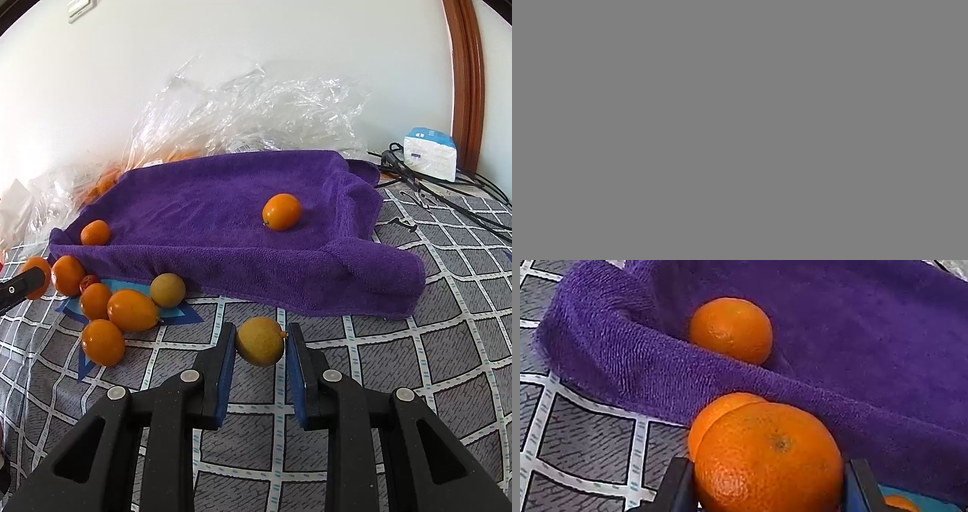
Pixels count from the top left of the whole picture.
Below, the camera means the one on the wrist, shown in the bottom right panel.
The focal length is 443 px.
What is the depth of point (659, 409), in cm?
18.4
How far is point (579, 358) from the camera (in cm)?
17.5
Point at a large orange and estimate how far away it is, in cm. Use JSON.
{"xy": [769, 475], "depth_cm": 10.1}
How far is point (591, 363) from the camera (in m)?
0.176
